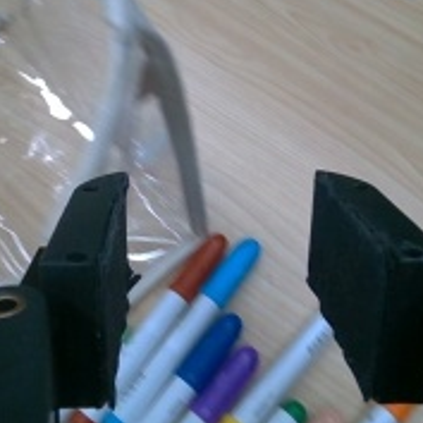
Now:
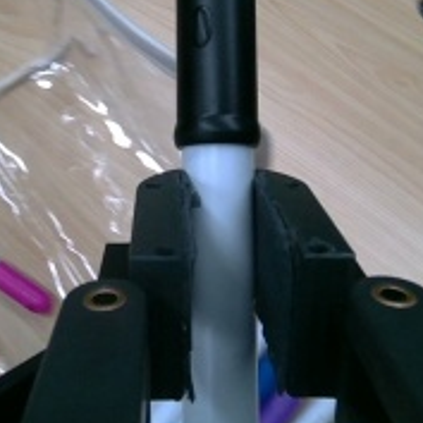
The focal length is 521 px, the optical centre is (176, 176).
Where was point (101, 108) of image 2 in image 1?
[37, 80]
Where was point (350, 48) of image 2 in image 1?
[301, 14]
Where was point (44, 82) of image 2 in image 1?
out of view
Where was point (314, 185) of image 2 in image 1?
[264, 152]
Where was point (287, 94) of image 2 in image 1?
[236, 61]
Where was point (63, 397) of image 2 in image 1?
on the gripper
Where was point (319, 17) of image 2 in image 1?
out of view
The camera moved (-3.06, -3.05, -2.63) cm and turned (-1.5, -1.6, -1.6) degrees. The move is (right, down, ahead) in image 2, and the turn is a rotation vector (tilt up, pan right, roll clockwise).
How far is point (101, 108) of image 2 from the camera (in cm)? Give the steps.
Match in image 1: (37, 80)
Lens distortion: small
Corrected for the turn = (37, 80) rotated by (1.5, 1.6, 1.6) degrees = (55, 63)
Shift in x = 55 - 101 = -46 px
Pixels from centre = 55 - 176 = -121 px
Depth = (focal length * move right - pixels from centre * move ahead) / shift = (521 * (-3.06) - (-121) * (-2.63)) / (-46) = (-1594.26 - 318.23) / (-46) = -1912.49 / (-46) = 41.6 cm
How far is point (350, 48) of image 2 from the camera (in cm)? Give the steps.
Match in image 1: (301, 14)
Lens distortion: small
Corrected for the turn = (301, 14) rotated by (1.5, 1.6, 1.6) degrees = (322, 1)
Shift in y = 1 - 48 = -47 px
Pixels from centre = 1 - 176 = -175 px
Depth = (focal length * move down - pixels from centre * move ahead) / shift = (521 * (-3.05) - (-175) * (-2.63)) / (-47) = (-1589.05 - 460.25) / (-47) = -2049.3 / (-47) = 43.6 cm
